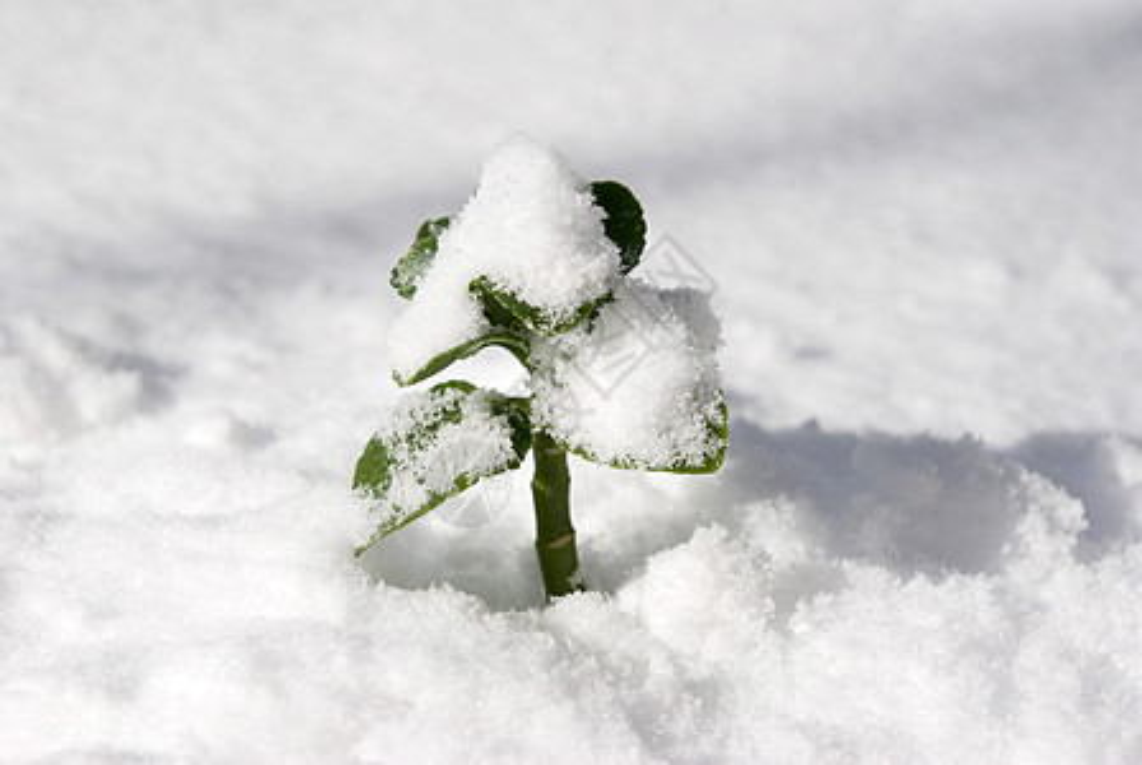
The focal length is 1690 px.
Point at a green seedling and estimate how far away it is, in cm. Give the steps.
Location: (518, 427)
Endpoints: (360, 549), (646, 228)
Apparent size = √((646 − 360)² + (549 − 228)²) = 430 px
Physical size ≈ 11.6 cm
Depth = focal length × physical size ÷ apparent size = 1690 × 11.6 ÷ 430 = 45.6 cm
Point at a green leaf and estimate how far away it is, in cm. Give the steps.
Location: (674, 465)
Endpoints: (564, 450), (727, 442)
Apparent size = √((727 − 564)² + (450 − 442)²) = 163 px
Physical size ≈ 4.2 cm
Depth = focal length × physical size ÷ apparent size = 1690 × 4.2 ÷ 163 = 43.5 cm
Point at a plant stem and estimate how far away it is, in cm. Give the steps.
Location: (554, 518)
Endpoints: (541, 432), (562, 592)
Apparent size = √((562 − 541)² + (592 − 432)²) = 161 px
Physical size ≈ 4.6 cm
Depth = focal length × physical size ÷ apparent size = 1690 × 4.6 ÷ 161 = 48.3 cm
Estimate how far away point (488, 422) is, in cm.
45.4
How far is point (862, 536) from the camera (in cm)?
54.2
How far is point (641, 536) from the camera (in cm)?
53.5
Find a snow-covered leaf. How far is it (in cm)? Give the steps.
Location: (636, 383)
Endpoints: (534, 378), (720, 386)
Apparent size = √((720 − 534)² + (386 − 378)²) = 186 px
Physical size ≈ 4.9 cm
Depth = focal length × physical size ÷ apparent size = 1690 × 4.9 ÷ 186 = 44.5 cm
